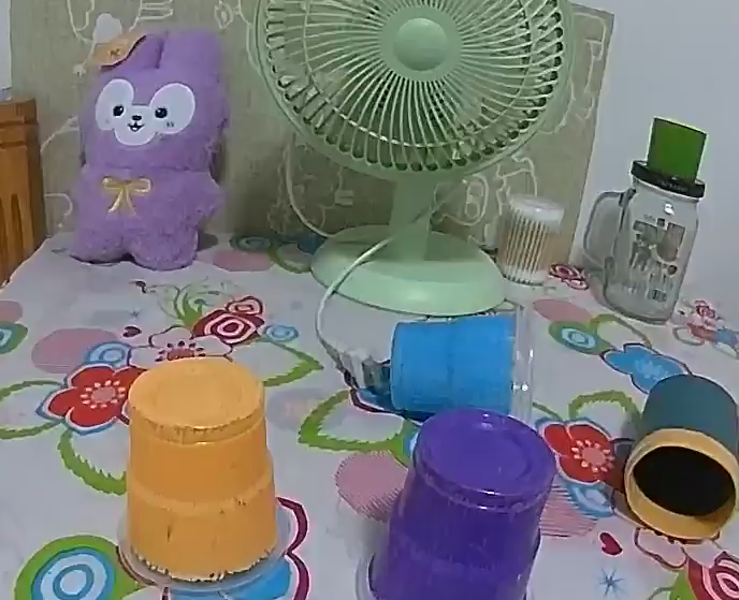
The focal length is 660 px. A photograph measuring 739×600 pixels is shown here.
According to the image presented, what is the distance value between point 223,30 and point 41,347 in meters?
0.355

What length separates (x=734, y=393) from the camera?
49.3 centimetres

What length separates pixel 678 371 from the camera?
0.511 meters

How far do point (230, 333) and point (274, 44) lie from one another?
21.1 centimetres

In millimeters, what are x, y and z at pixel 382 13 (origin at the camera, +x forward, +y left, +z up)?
(409, -13, 191)

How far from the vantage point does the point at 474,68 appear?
1.395 feet

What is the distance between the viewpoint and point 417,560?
0.229 meters

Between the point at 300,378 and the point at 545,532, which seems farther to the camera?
the point at 300,378

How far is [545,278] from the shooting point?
65.2cm

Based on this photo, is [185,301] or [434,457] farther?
[185,301]

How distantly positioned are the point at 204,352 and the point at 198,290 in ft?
0.361

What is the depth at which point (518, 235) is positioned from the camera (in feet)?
2.073

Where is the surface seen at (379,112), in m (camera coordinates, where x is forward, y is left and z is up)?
(0.442, -0.009, 0.130)

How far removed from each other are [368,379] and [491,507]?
0.669 feet

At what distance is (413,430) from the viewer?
38.0cm

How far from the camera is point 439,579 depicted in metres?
0.226

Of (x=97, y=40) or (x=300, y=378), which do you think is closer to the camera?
(x=300, y=378)

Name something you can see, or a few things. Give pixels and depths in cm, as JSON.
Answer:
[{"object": "purple plush toy", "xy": [150, 165], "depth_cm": 53.8}, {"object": "blue cup", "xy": [451, 364], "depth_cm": 36.7}, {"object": "orange cup", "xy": [199, 471], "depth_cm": 23.2}, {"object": "purple cup", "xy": [462, 530], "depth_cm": 21.9}, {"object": "green table fan", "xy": [414, 112], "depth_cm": 44.1}]
